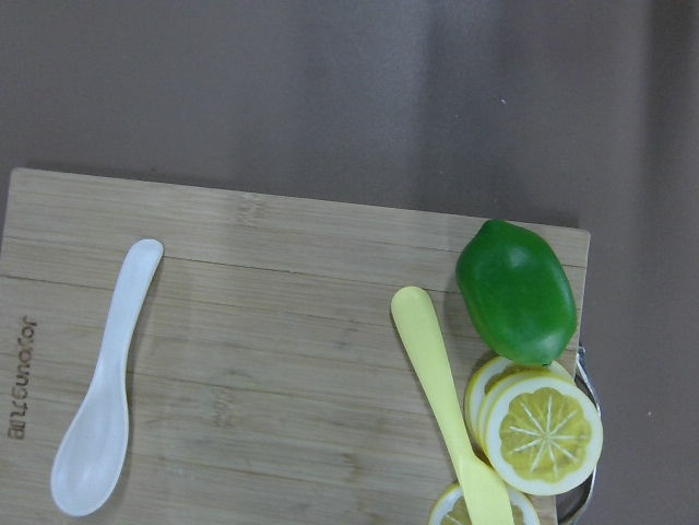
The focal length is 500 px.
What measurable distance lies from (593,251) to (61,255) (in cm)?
30.3

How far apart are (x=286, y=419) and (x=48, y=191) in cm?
18.9

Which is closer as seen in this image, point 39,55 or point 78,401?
point 78,401

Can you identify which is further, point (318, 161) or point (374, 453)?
point (318, 161)

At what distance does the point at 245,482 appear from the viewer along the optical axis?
0.279 meters

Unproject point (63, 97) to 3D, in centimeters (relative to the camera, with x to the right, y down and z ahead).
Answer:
(-17.6, -10.0, 30.8)

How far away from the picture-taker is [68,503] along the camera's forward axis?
0.268m

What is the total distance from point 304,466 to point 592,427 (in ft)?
0.495

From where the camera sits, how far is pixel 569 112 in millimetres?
288

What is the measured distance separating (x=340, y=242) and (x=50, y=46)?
219 millimetres

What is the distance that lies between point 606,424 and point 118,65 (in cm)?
35.4

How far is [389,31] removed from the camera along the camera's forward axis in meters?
0.296

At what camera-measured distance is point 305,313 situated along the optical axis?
27.9 cm

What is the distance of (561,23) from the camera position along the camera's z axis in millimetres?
290

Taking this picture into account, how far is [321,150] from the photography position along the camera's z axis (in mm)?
296

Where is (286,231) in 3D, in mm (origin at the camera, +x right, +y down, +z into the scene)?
(-36, -16, 282)

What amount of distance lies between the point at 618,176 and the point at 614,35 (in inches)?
3.20

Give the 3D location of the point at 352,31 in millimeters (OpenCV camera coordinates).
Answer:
(1, -135, 297)

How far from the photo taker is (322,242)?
0.280m

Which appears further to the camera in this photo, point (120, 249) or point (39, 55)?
point (39, 55)

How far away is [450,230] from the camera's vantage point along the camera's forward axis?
0.901ft
